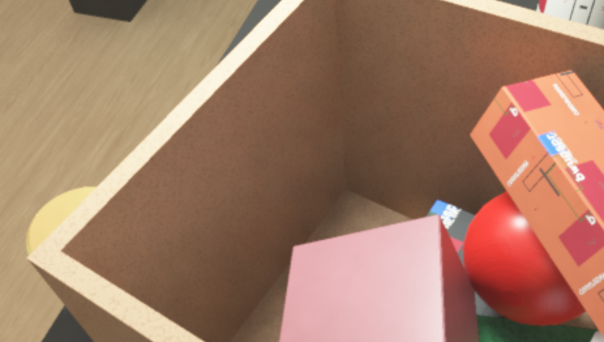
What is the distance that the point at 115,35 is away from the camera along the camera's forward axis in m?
2.120

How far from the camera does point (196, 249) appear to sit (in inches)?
15.68

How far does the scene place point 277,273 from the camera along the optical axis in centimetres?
52.0

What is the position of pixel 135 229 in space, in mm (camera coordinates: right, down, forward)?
(-88, 30, 337)

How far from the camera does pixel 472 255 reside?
0.368 m

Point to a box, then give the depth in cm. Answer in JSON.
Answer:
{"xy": [382, 330], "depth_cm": 30.7}

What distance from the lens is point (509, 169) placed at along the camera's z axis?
0.342 metres

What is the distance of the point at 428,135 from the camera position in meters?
0.468

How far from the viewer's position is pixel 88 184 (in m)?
1.719

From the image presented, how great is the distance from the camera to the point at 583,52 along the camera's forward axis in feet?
1.167
